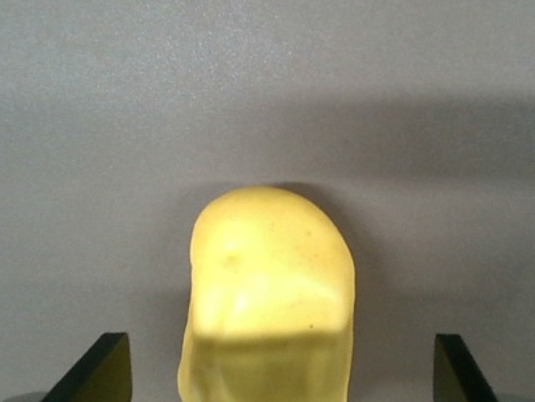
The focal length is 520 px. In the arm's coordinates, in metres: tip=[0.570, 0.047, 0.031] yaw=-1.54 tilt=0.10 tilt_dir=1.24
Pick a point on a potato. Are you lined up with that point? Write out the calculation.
Potato: at (269, 342)
Where the gripper would land: (283, 368)
Error right in the image ≈ -0.001 m
Error up in the image ≈ 0.016 m
Image right, in the arm's axes = (cos(yaw), sin(yaw)) = (cos(-1.54), sin(-1.54)) = (0.031, -1.000)
Image up, in the arm's axes = (-sin(yaw), cos(yaw)) = (1.000, 0.031)
Move = error right * image right + error up * image up = -0.001 * (0.031, -1.000) + 0.016 * (1.000, 0.031) = (0.016, 0.001) m
Goal = tip + move = (0.570, 0.047) + (0.016, 0.001) = (0.586, 0.048) m
Distance to move = sqrt(0.016^2 + 0.001^2) = 0.016 m
Lined up (within 0.02 m)? 0.016 < 0.02, so yes
